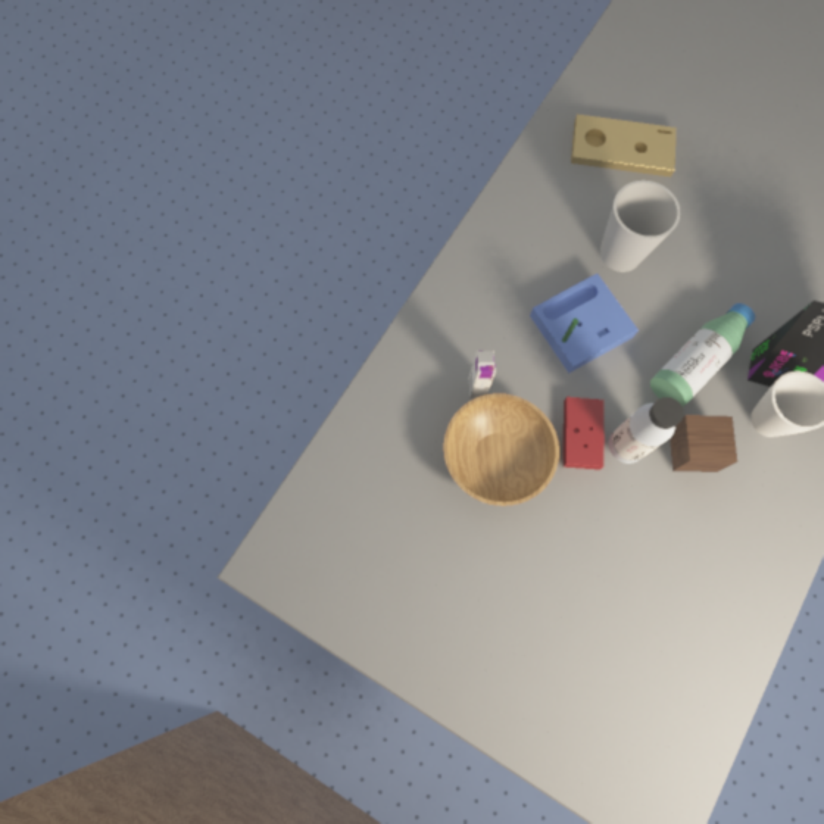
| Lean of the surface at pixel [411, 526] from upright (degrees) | 90 |
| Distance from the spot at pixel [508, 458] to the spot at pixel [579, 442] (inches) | 3.2 |
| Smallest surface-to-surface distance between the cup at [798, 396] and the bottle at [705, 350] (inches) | 2.2 |
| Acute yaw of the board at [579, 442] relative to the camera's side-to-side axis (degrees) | 86 |
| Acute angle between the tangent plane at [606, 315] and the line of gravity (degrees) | 90 |
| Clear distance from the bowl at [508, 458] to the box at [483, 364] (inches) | 0.3 |
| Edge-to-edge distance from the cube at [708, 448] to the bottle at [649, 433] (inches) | 1.2 |
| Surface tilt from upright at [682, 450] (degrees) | 1 |
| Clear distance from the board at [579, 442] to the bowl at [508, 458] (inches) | 0.7 |
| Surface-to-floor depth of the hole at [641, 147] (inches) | 0.5 |
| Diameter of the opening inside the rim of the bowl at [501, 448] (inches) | 4.7 |
